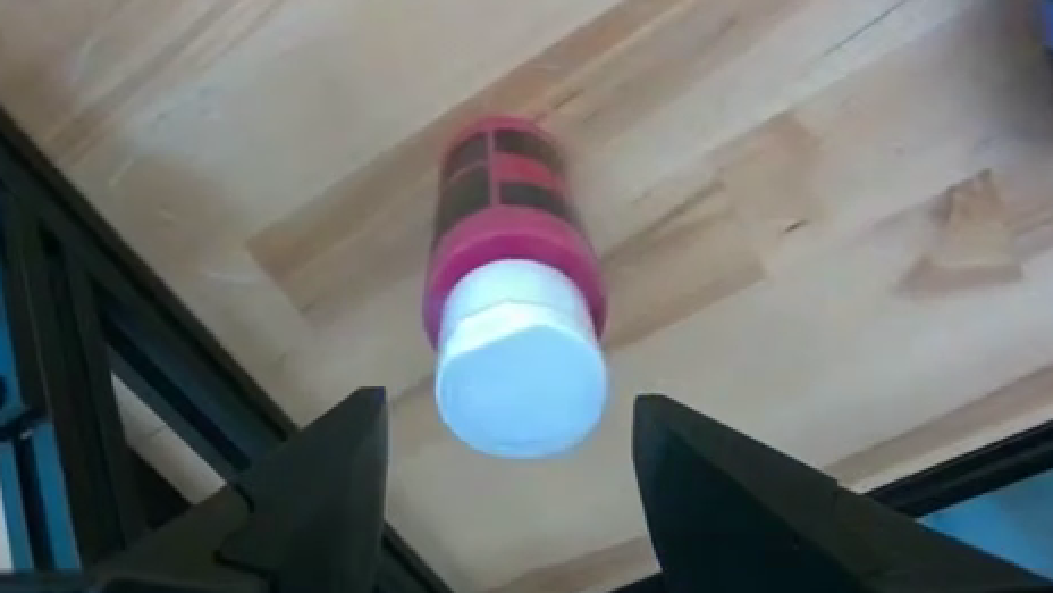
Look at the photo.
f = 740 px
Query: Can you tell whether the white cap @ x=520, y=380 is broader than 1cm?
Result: yep
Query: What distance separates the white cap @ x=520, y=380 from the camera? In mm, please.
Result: 113mm
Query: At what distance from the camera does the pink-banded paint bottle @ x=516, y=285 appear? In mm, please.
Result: 118mm
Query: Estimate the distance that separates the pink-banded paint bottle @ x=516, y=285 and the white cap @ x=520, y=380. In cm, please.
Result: 1.6cm
